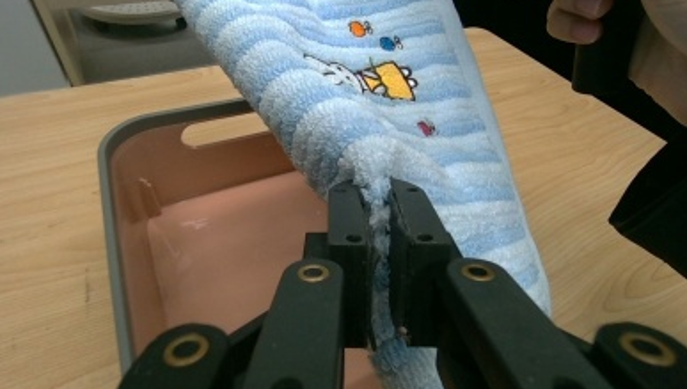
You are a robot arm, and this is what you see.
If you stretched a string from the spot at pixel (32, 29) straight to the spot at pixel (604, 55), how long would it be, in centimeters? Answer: Approx. 144.6 centimeters
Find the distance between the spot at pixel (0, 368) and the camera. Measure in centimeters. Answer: Approx. 23.4 centimeters
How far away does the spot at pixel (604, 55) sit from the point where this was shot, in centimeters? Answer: Approx. 20.0 centimeters
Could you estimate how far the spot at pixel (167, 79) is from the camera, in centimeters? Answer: Approx. 46.9 centimeters
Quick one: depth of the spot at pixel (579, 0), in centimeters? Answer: Approx. 18.6 centimeters
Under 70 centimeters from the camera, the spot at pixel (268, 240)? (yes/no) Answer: Yes
